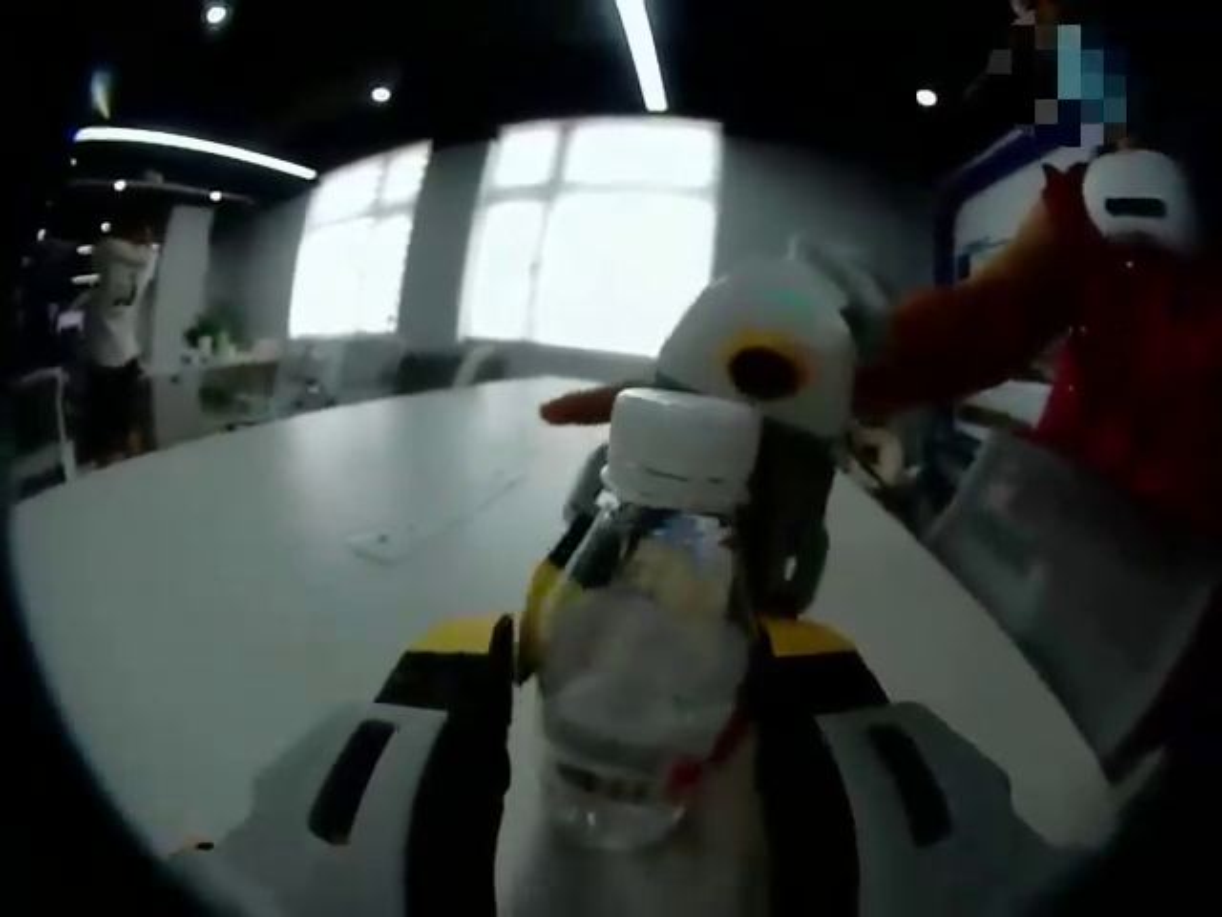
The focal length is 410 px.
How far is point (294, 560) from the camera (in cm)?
24.4
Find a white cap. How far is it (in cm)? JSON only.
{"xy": [680, 449], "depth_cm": 7.8}
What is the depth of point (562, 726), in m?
0.08
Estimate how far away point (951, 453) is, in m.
1.60
